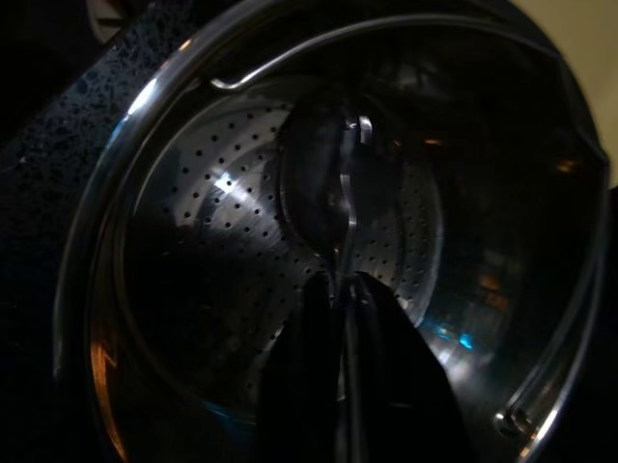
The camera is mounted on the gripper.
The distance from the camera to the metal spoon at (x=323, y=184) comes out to twelve centimetres.
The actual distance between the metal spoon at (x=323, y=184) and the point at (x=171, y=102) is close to five centimetres.
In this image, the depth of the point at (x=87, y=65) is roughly twelve centimetres.
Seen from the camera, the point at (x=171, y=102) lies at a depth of nine centimetres.
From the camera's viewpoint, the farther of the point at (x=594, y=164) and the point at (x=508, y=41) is the point at (x=594, y=164).
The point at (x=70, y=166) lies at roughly twelve centimetres from the camera.
